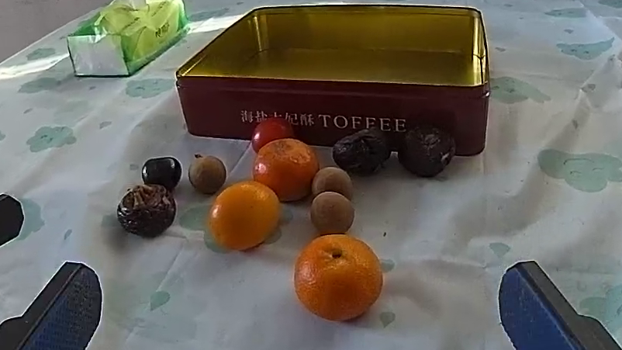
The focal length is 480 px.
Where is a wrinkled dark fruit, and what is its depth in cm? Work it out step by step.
Position in the image: (146, 211)
Endpoints: (144, 237), (148, 185)
Size in pixels = sqrt((148 - 144)**2 + (237 - 185)**2) = 52 px
True size ~ 3.2 cm
Depth = focal length * true size / size in pixels = 480 * 3.2 / 52 = 29.5 cm
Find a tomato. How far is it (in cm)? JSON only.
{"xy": [274, 127], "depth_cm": 32.5}
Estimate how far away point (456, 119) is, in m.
0.302
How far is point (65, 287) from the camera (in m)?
0.091
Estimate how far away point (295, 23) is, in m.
0.494
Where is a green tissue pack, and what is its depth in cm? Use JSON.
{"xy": [141, 22], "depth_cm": 52.3}
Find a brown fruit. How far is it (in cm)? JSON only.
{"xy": [331, 208], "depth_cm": 25.6}
